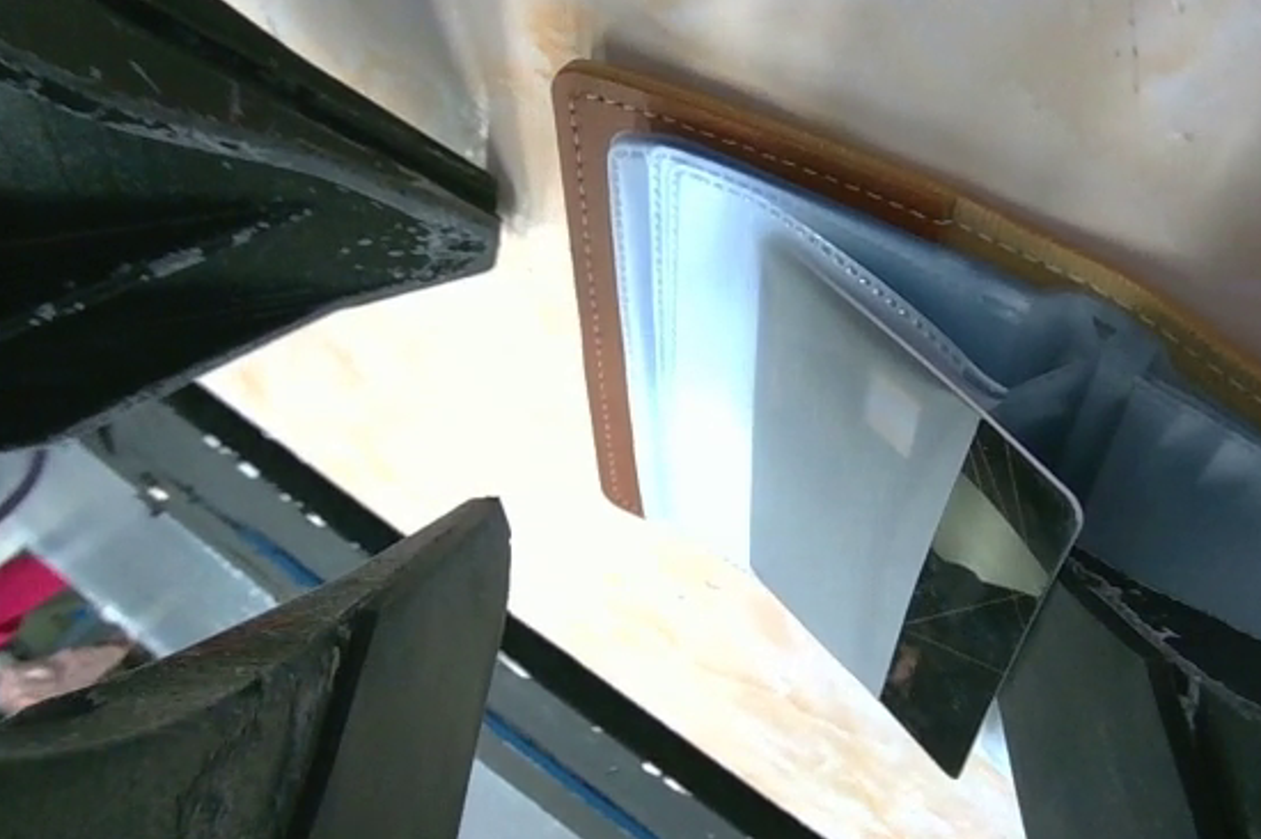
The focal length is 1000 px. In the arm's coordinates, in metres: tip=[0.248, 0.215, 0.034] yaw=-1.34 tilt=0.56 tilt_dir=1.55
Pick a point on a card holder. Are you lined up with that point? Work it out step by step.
Card holder: at (1000, 289)
Going straight down, the gripper lands at: (771, 479)
Gap right in the image ≈ 0.029 m
Gap up in the image ≈ 0.048 m
Image right, in the arm's axes = (cos(yaw), sin(yaw)) = (cos(-1.34), sin(-1.34)) = (0.229, -0.973)
Image up, in the arm's axes = (-sin(yaw), cos(yaw)) = (0.973, 0.229)
Move = gap right * image right + gap up * image up = 0.029 * (0.229, -0.973) + 0.048 * (0.973, 0.229) = (0.053, -0.017) m
Goal = tip + move = (0.248, 0.215) + (0.053, -0.017) = (0.301, 0.198) m
Length of the move = sqrt(0.053^2 + (-0.017)^2) = 0.056 m
Lined up (within 0.02 m)? 0.056 >= 0.02, so no
